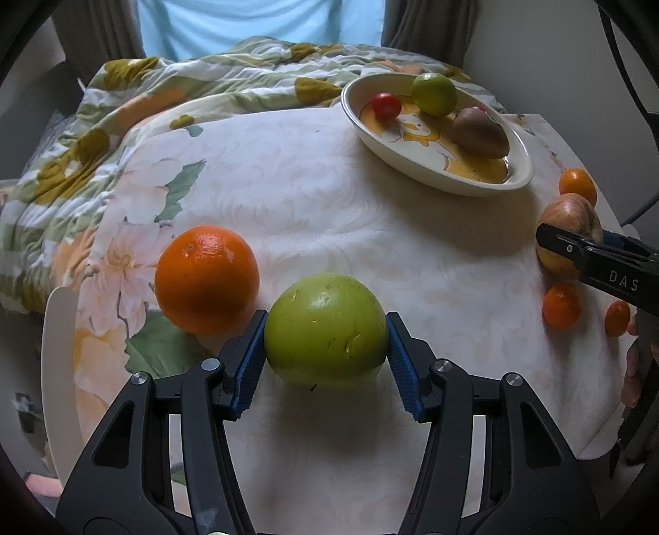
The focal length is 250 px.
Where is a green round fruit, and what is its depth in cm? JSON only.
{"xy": [325, 335], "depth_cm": 8.4}
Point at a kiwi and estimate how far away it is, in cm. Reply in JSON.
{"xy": [472, 129], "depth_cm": 18.5}
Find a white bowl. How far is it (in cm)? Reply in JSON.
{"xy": [426, 153], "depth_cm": 20.5}
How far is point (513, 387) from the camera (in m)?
0.056
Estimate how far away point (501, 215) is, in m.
0.182
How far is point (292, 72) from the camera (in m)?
0.712
